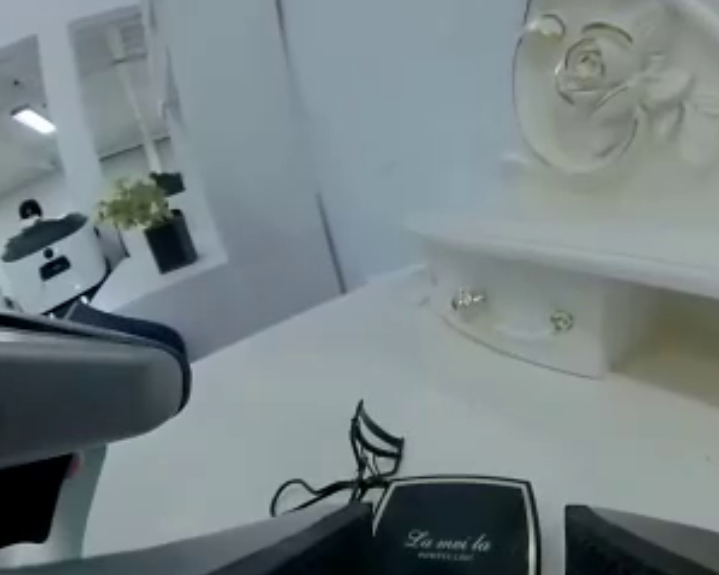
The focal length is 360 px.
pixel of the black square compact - 453,573
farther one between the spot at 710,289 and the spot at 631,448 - The spot at 631,448
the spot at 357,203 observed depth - 755mm
